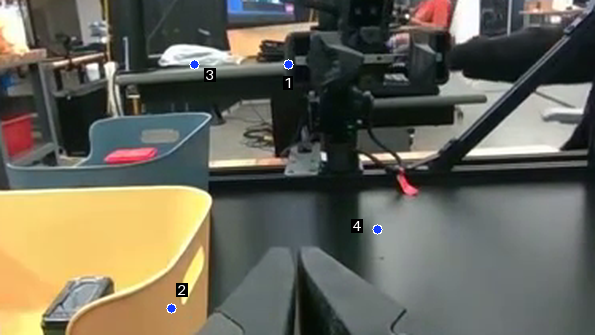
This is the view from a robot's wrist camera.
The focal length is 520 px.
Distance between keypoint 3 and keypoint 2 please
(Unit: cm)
98.1
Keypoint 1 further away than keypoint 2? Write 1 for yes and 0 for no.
1
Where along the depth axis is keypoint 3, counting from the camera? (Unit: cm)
120.4
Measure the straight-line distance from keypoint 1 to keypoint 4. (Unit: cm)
21.5
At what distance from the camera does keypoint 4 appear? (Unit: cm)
60.7
